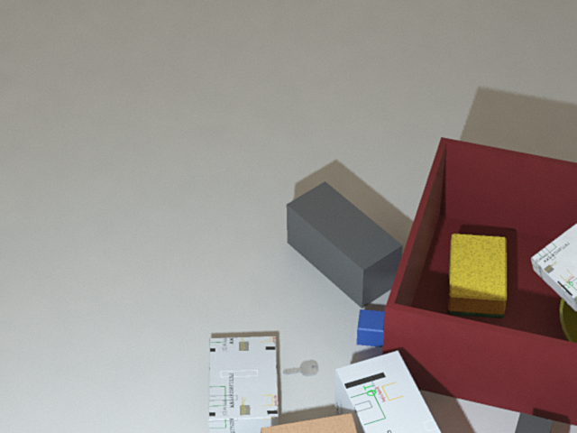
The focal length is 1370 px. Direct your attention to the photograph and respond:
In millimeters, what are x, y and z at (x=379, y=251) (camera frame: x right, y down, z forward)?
(99, 38, 1489)

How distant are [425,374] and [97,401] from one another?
343 mm

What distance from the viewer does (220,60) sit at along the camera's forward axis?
181.8 cm

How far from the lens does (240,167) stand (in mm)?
1676

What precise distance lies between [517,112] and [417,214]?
13.93 inches

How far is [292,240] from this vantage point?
157.2 cm

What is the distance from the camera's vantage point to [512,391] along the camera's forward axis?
1393 mm

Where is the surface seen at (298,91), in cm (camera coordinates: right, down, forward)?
(1.3, -16.2, 177.3)

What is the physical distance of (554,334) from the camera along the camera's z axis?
1.48 m

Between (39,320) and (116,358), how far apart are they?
10.5 centimetres

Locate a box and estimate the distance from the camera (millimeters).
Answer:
[242, 384], 1412 millimeters

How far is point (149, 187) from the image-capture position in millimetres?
1653

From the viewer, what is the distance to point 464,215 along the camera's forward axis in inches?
62.88

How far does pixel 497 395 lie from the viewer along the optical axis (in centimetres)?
140.6

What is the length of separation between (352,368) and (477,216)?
321mm

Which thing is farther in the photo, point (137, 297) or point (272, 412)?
point (137, 297)

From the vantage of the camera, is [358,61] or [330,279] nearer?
[330,279]

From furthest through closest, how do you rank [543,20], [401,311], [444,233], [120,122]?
[543,20], [120,122], [444,233], [401,311]
